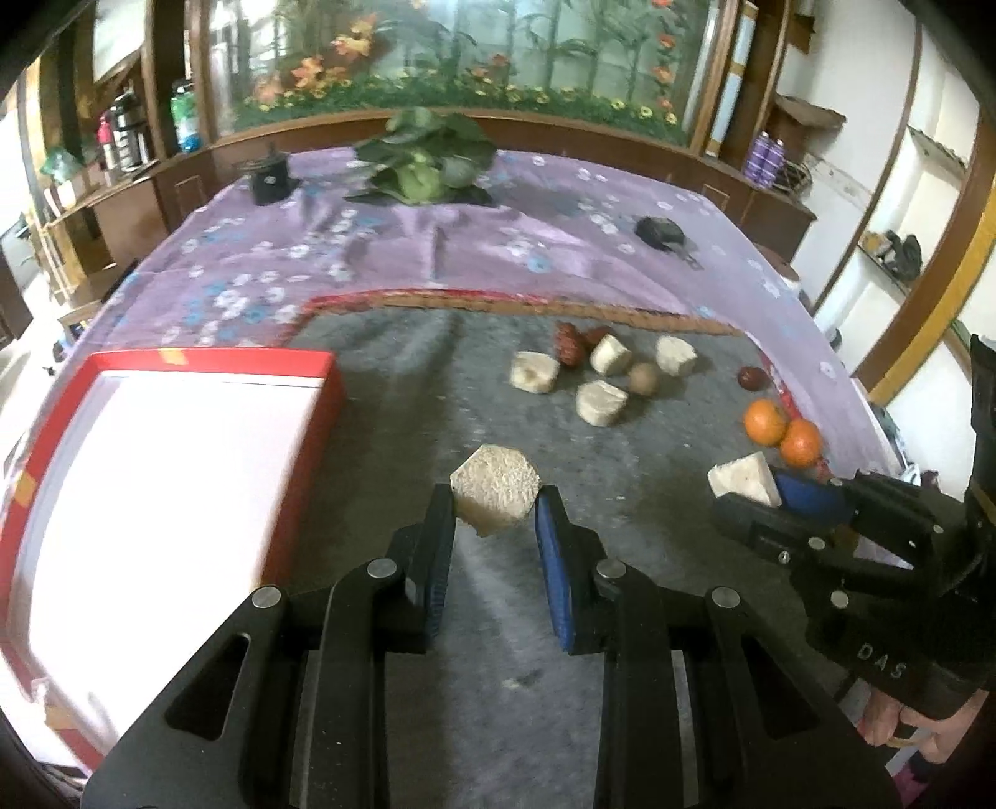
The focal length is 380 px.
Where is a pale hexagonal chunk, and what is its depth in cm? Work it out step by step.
Location: (496, 489)
Edges: (463, 520), (526, 458)
Size in the image = sqrt((526 - 463)^2 + (520 - 458)^2) = 88 px
Actual size ≈ 2.8 cm
Depth = focal length * actual size / size in the image = 380 * 2.8 / 88 = 12.1 cm
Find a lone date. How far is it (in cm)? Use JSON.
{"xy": [752, 376], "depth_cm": 24.4}
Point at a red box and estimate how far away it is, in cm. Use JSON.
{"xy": [218, 360], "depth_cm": 19.5}
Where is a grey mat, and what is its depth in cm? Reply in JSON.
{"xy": [398, 405], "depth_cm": 21.1}
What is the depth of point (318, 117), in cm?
90.5
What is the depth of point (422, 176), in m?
0.351
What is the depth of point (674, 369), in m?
0.246
